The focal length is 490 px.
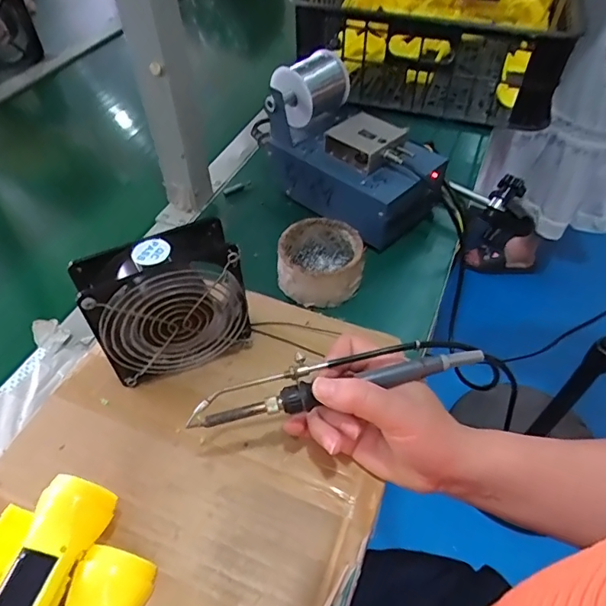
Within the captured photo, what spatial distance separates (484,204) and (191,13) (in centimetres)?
162.7

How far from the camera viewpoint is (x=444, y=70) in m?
0.780

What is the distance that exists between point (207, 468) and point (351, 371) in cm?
13.3

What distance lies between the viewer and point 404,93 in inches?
31.76

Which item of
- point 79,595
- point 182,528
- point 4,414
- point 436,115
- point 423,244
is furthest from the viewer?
point 436,115

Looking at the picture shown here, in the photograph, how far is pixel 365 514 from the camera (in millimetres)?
360

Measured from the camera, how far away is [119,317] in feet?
1.179

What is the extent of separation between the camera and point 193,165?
0.566m

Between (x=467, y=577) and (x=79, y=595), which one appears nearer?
(x=79, y=595)

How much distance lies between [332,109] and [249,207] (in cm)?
16.8

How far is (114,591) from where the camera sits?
0.302 m

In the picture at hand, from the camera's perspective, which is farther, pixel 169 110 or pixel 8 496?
pixel 169 110

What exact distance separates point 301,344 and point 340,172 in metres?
0.205

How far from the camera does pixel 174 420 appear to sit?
40.1cm

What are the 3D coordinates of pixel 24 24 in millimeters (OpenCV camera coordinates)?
(-502, -500, 877)

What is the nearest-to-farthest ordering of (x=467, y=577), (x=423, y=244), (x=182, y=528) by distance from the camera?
(x=182, y=528) → (x=467, y=577) → (x=423, y=244)

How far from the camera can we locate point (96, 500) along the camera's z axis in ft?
1.080

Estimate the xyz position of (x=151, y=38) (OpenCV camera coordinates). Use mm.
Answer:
(-142, -248, 458)

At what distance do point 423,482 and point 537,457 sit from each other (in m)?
0.085

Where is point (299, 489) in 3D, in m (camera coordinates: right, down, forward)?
(-0.003, 0.140, 0.366)

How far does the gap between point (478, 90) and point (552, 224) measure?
691 millimetres

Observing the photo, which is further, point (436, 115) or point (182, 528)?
point (436, 115)

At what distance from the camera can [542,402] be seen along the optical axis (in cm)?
122.9
